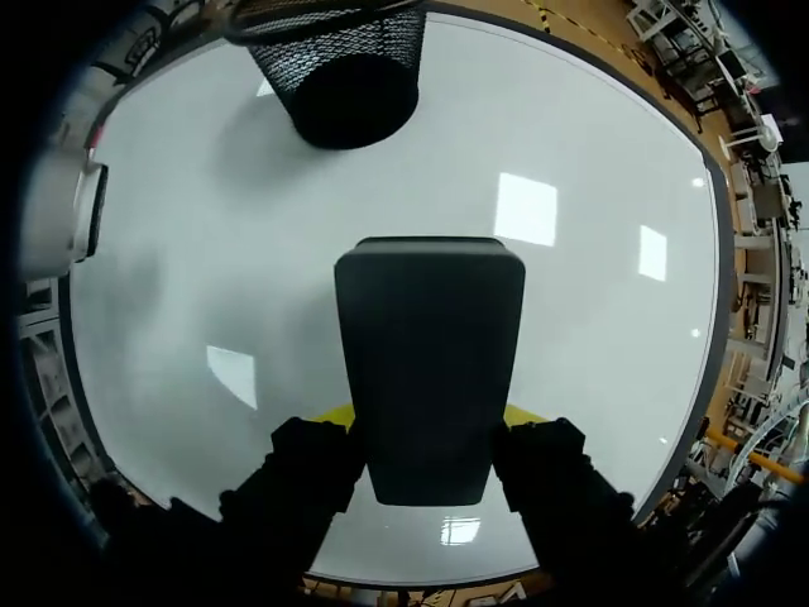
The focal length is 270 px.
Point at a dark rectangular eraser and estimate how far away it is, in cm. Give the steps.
Position in the image: (430, 366)
Edge pixels: (346, 371), (511, 371)
Apparent size = 511 - 346 = 165 px
Real size ~ 4.9 cm
Distance from the camera = focal length * real size / apparent size = 270 * 4.9 / 165 = 8.0 cm
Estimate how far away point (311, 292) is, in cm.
14.1
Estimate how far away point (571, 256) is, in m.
0.15
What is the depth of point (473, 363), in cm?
7.4
